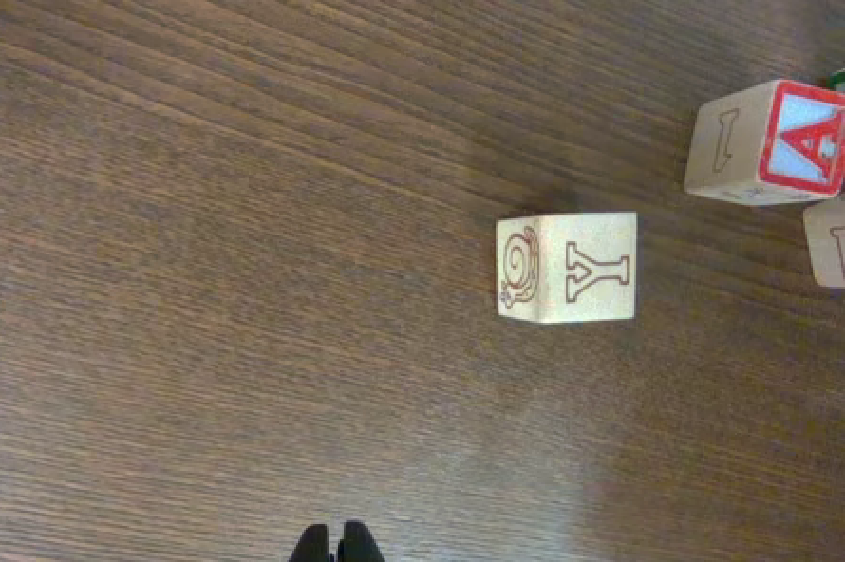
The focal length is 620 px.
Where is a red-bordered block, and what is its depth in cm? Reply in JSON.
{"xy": [815, 112], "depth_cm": 17.8}
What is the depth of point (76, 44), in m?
0.171
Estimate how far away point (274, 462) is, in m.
0.196
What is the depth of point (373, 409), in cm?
19.9
